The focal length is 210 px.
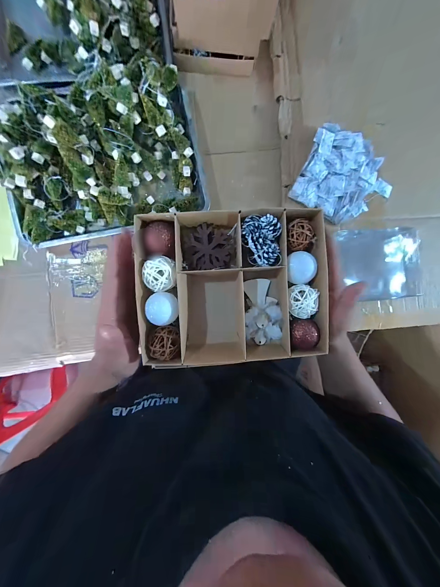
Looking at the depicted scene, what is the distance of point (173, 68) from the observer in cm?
46.7

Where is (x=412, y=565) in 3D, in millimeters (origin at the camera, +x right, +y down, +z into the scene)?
(131, 184, 142)

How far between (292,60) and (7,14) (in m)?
0.696

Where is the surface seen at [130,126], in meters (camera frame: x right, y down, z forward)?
(-0.191, -0.356, 0.446)

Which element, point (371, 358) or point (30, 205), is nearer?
point (30, 205)

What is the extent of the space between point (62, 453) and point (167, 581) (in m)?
0.133

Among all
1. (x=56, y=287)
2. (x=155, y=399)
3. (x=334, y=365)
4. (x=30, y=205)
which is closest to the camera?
(x=155, y=399)

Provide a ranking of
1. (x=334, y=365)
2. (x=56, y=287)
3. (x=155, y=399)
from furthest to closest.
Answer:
(x=56, y=287) > (x=334, y=365) > (x=155, y=399)

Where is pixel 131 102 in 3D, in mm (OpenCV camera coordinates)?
(-183, -396, 434)

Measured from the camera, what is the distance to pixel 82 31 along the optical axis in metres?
0.436

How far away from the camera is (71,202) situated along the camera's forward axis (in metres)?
0.515

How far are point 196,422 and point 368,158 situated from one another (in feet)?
2.206

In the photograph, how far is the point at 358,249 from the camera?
22.74 inches

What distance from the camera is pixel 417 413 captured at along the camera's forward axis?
1.013 m

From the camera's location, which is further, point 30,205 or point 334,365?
point 30,205

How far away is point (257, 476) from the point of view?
6.85 inches

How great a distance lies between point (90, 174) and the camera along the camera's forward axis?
45.6 centimetres

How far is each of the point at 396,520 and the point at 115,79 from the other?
747 millimetres

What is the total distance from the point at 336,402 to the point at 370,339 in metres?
1.251

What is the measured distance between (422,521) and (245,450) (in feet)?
0.465

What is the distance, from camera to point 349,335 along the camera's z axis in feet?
2.280

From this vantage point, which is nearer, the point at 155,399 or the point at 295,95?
the point at 155,399

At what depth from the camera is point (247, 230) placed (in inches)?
9.16
